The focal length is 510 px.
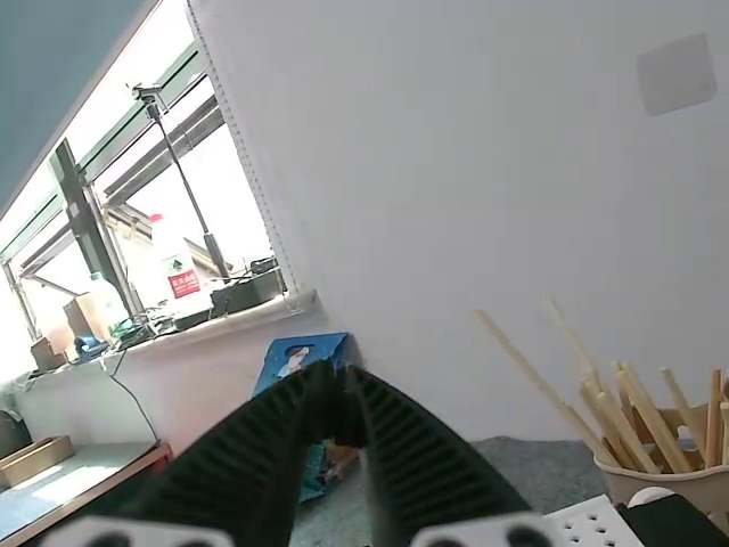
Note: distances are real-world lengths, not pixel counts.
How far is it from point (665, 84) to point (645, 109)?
26 millimetres

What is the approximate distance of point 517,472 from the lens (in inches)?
23.95

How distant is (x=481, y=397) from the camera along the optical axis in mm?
693

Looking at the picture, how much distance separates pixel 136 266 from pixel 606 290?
126.7 centimetres

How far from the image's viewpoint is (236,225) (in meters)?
1.115

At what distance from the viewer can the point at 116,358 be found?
1275 millimetres

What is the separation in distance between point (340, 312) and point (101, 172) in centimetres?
97.2

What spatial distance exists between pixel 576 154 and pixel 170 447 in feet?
3.805

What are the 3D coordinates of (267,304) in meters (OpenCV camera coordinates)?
(-0.185, 0.052, 0.876)

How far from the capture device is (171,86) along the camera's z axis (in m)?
1.158

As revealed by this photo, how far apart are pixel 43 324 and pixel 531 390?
1.740m

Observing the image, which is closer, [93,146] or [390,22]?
[390,22]

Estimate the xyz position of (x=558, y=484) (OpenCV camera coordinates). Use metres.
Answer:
(0.197, 0.227, 0.555)

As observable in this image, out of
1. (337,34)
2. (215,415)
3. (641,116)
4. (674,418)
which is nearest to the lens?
(674,418)

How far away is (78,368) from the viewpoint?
142.3 cm

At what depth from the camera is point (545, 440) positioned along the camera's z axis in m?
0.654

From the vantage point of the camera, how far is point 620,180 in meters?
0.510

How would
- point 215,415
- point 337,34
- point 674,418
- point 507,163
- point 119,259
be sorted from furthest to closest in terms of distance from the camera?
1. point 119,259
2. point 215,415
3. point 337,34
4. point 507,163
5. point 674,418

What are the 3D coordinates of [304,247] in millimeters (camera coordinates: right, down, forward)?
(-110, -41, 795)

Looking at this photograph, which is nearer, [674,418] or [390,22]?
[674,418]

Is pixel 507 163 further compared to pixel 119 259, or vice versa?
pixel 119 259

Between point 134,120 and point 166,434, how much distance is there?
75.9 centimetres

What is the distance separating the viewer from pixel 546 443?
0.647m
